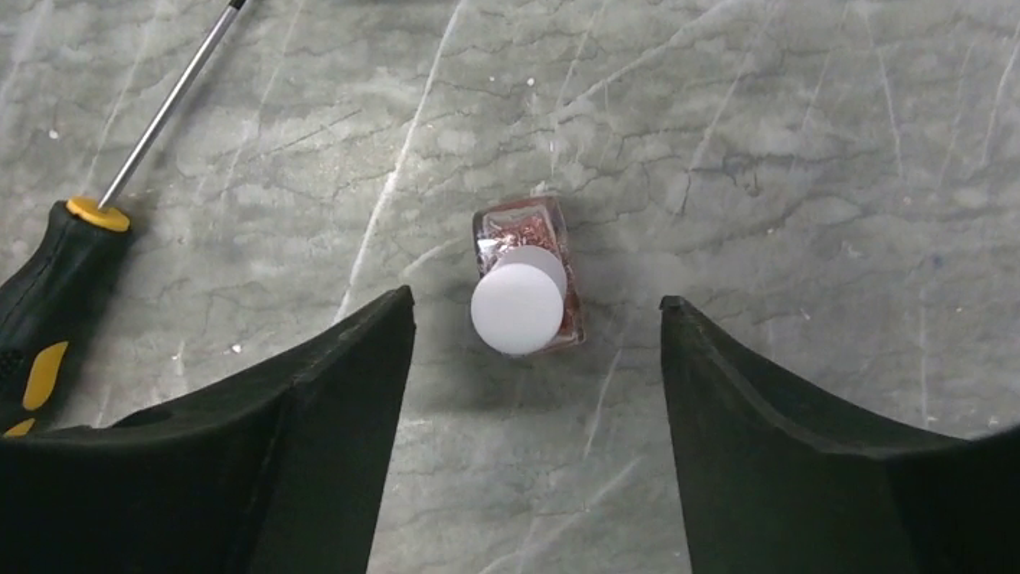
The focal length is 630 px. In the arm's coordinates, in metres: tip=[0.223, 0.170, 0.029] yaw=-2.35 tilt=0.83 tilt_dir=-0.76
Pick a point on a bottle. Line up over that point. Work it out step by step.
Bottle: at (523, 299)
Going straight down, the gripper lands at: (534, 306)
Gap right in the image ≈ 0.001 m
Gap up in the image ≈ 0.008 m
Image right, in the arm's axes = (cos(yaw), sin(yaw)) = (cos(-2.35), sin(-2.35)) = (-0.703, -0.711)
Image up, in the arm's axes = (-sin(yaw), cos(yaw)) = (0.711, -0.703)
Move = gap right × image right + gap up × image up = 0.001 × (-0.703, -0.711) + 0.008 × (0.711, -0.703) = (0.005, -0.006) m
Target = tip + move = (0.223, 0.170) + (0.005, -0.006) = (0.228, 0.164) m
Length of the move = √(0.005² + (-0.006)²) = 0.008 m
Already lined up (within 0.02 m)? 0.008 < 0.02, so yes
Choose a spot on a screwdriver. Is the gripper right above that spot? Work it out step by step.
Screwdriver: at (19, 352)
Going straight down, the gripper lands at: (534, 306)
Gap right in the image ≈ -0.128 m
Gap up in the image ≈ -0.011 m
Image right, in the arm's axes = (cos(yaw), sin(yaw)) = (cos(-2.35), sin(-2.35)) = (-0.703, -0.711)
Image up, in the arm's axes = (-sin(yaw), cos(yaw)) = (0.711, -0.703)
Move = gap right × image right + gap up × image up = -0.128 × (-0.703, -0.711) + (-0.011) × (0.711, -0.703) = (0.082, 0.099) m
Target = tip + move = (0.223, 0.170) + (0.082, 0.099) = (0.305, 0.269) m
Length of the move = √(0.082² + 0.099²) = 0.129 m
Lined up (within 0.02 m)? 0.129 ≥ 0.02, so no
